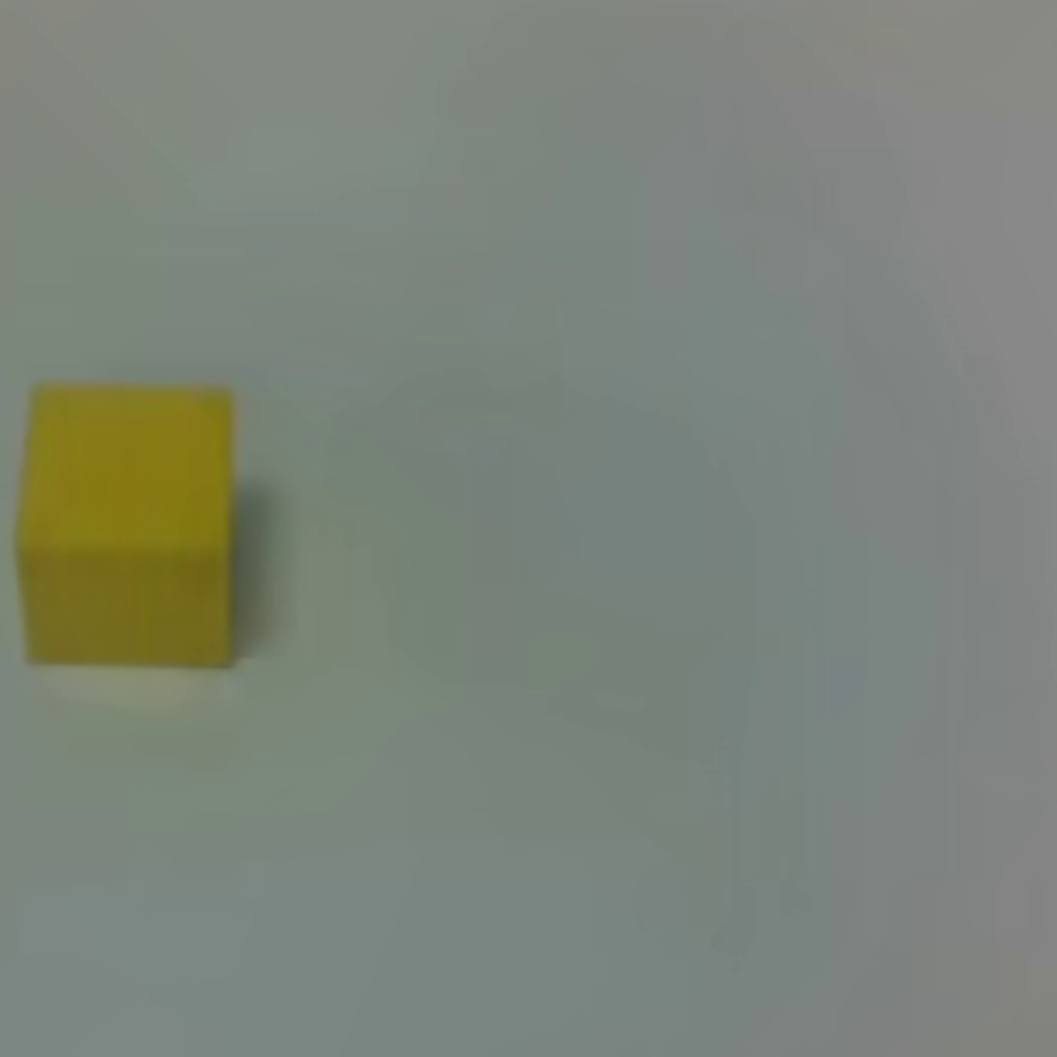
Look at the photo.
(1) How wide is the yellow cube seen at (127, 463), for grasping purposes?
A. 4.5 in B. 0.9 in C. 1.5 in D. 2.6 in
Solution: C
